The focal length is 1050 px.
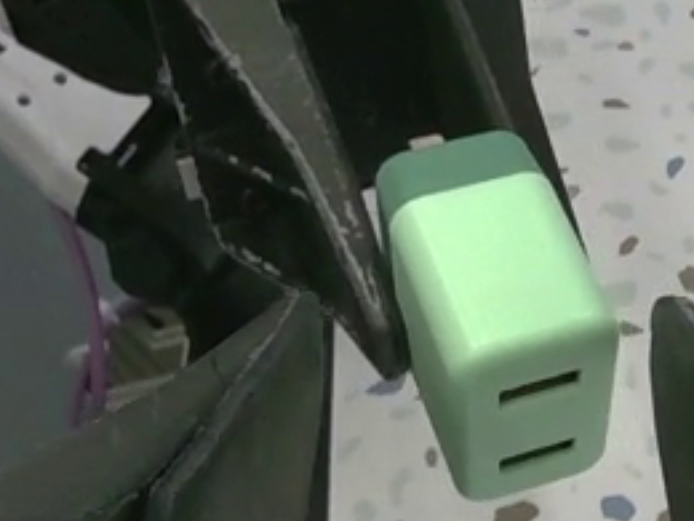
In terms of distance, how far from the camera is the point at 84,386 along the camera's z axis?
2.001 feet

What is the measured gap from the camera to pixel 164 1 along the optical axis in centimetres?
21.0

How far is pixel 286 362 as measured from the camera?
12.5 centimetres

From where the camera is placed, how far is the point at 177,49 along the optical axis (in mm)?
217

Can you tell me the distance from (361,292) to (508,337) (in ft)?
0.136

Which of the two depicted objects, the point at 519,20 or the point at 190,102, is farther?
the point at 190,102

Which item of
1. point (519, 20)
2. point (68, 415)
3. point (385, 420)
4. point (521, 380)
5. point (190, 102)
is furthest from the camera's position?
point (68, 415)

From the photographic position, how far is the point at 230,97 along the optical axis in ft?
0.698

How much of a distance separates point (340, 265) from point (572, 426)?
50 mm

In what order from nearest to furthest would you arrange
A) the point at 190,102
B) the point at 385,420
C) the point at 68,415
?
the point at 190,102 → the point at 385,420 → the point at 68,415

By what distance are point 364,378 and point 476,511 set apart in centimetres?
10.1

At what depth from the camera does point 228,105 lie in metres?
0.215

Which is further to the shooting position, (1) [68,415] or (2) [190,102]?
(1) [68,415]

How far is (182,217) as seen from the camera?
47.7 centimetres

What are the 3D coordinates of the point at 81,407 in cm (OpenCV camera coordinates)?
(-14.1, 7.8, 59.5)

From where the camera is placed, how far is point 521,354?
0.464 ft

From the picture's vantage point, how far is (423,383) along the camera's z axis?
0.560ft

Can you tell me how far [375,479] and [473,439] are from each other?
363 millimetres

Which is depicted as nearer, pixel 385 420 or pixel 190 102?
pixel 190 102

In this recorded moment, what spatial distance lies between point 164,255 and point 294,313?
355mm

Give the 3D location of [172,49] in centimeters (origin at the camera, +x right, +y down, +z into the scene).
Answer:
(-3.5, -4.3, 21.8)

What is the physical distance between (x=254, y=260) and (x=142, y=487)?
0.143m

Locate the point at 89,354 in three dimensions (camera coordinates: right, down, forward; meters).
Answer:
(-0.143, 0.052, 0.624)
